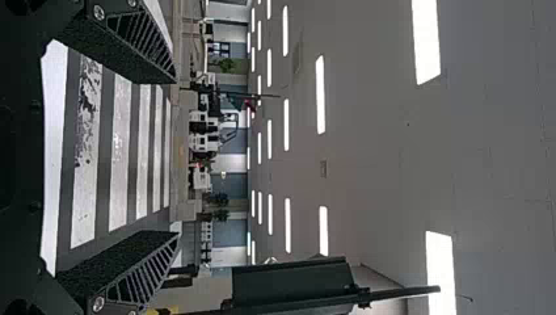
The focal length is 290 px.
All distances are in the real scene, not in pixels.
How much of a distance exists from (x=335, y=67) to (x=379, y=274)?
2.792 meters

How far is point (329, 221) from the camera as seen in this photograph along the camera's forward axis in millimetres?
4235

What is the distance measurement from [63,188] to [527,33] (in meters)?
3.037

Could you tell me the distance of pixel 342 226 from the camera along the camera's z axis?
3.770 metres

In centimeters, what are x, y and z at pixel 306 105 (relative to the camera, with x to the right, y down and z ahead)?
(45.7, -97.9, 551.6)

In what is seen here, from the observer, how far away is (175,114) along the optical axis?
6.704 m

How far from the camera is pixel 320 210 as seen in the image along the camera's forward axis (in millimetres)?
4572

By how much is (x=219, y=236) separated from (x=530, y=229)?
1455.6cm

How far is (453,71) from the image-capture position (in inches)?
77.37

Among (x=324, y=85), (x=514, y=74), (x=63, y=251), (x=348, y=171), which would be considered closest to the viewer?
(x=514, y=74)

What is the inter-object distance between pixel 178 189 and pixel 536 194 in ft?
21.888

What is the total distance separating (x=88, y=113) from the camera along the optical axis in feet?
7.846

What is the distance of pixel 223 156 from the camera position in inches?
570.34

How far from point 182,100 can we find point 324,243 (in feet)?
15.087

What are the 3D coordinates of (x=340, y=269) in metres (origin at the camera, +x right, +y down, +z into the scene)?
(0.351, 0.691, 1.729)

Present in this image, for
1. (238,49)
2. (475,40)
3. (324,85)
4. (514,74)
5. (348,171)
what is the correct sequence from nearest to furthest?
(514,74)
(475,40)
(348,171)
(324,85)
(238,49)

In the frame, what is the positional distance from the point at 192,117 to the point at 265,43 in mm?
3705

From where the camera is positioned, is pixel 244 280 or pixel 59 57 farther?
pixel 244 280

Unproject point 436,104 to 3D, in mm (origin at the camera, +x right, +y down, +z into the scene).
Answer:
(1150, -389, 2123)

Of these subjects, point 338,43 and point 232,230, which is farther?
point 232,230

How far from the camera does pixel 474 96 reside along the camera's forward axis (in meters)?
1.795

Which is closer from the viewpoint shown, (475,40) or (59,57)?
(59,57)

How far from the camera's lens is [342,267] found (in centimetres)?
174.0
